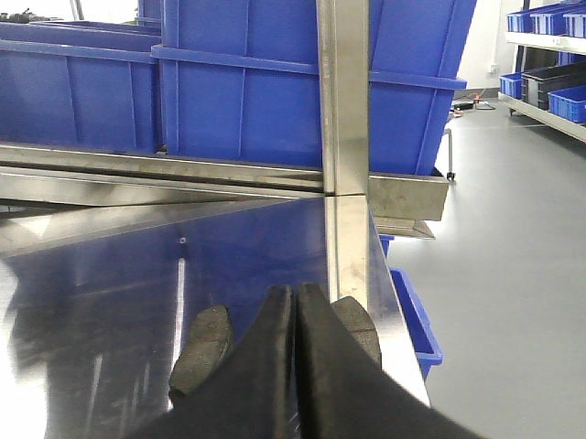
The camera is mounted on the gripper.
Prompt: Guess how far the spot at pixel (x=123, y=305) is from the lens.
Response: 42.5cm

Prompt: Guess how far the spot at pixel (x=169, y=256) is from the lens.
Response: 51.7cm

Prompt: Guess how far the spot at pixel (x=365, y=35) is from the lens.
Response: 57.8cm

Prompt: Guess how far the spot at pixel (x=77, y=169) is from the lens.
Response: 70.2cm

